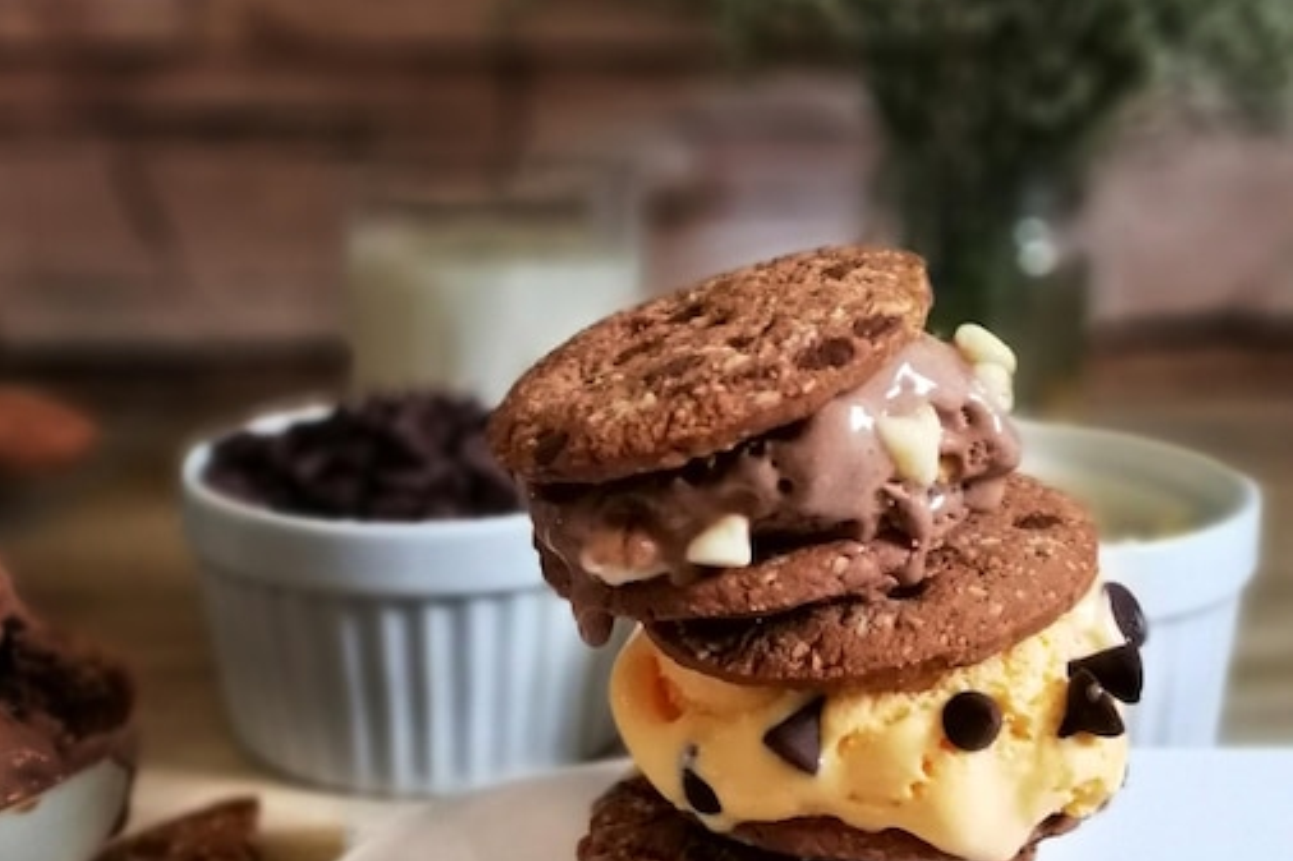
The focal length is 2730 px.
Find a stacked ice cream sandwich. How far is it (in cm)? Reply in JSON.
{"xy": [818, 670], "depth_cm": 35.1}
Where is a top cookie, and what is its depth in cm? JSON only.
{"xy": [709, 366], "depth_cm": 34.5}
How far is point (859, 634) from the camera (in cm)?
35.1
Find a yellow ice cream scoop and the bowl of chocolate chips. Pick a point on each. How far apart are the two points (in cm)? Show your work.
Yellow ice cream scoop: at (898, 742), depth ≈ 35.9 cm
Bowl of chocolate chips: at (387, 599), depth ≈ 48.1 cm
Gap in the image plane ≈ 7.5 cm
Depth gap = 48.1 - 35.9 = 12.2 cm
Distance = √(gap in the image plane² + depth gap²) = √(7.5² + 12.2²) = 14.3 cm
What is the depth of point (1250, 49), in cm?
59.2
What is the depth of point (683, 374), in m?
0.346
